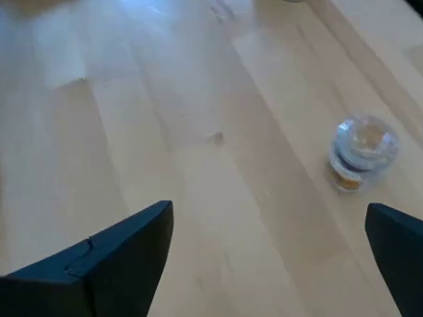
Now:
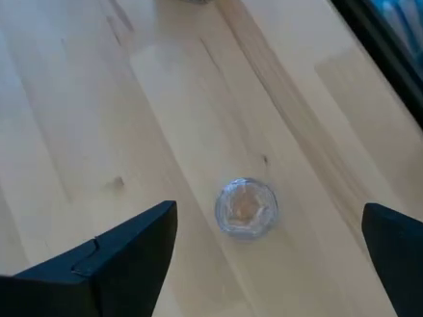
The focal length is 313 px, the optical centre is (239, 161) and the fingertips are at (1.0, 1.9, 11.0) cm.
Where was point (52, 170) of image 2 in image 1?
[155, 124]
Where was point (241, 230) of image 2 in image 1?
[366, 158]
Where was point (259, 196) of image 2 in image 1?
[383, 127]
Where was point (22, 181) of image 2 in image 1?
[127, 134]
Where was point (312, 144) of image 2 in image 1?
[406, 113]
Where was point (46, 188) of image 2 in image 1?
[149, 140]
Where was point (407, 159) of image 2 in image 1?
out of view
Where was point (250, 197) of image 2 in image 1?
[375, 127]
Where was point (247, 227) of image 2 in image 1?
[373, 152]
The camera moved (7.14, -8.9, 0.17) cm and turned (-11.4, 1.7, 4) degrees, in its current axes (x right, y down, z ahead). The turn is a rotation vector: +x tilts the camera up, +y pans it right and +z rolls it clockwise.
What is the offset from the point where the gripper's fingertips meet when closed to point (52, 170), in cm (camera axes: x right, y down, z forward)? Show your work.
Match in image 1: (155, 124)
Lens distortion: small
Corrected for the turn = (155, 124) rotated by (11.4, -1.7, -4) degrees = (136, 65)
Parallax in y = 65 - 170 = -105 px
Pixels from centre = 65 - 161 = -96 px
Depth = (focal length × move down - pixels from centre × move ahead) / parallax = (313 × (-8.9) - (-96) × 0.17) / (-105) = (-2785.7 - (-16.32)) / (-105) = -2769.38 / (-105) = 26.4 cm
Right of the camera ≈ -16.0 cm
Down from the camera ≈ 0.8 cm
From the fingertips = (right, down, depth) - fingertips = (-16.0, 0.8, 26.4) - (1.0, 1.9, 11.0) = (-17.0, -1.1, 15.4) cm
Between the fingers? no
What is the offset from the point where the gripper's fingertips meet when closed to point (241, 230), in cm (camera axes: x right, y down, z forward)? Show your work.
Match in image 1: (366, 158)
Lens distortion: small
Corrected for the turn = (366, 158) rotated by (11.4, -1.7, -4) degrees = (356, 86)
Parallax in y = 86 - 230 = -144 px
Pixels from centre = 86 - 161 = -75 px
Depth = (focal length × move down - pixels from centre × move ahead) / parallax = (313 × (-8.9) - (-75) × 0.17) / (-144) = (-2785.7 - (-12.75)) / (-144) = -2772.95 / (-144) = 19.3 cm
Right of the camera = (x - centre x) × depth / focal length = (241 - 239) × 19.3 / 313 = 0.1 cm
Down from the camera = (y - centre y) × depth / focal length = (230 - 161) × 19.3 / 313 = 4.3 cm
From the fingertips = (right, down, depth) - fingertips = (0.1, 4.3, 19.3) - (1.0, 1.9, 11.0) = (-0.9, 2.4, 8.3) cm
Between the fingers? no
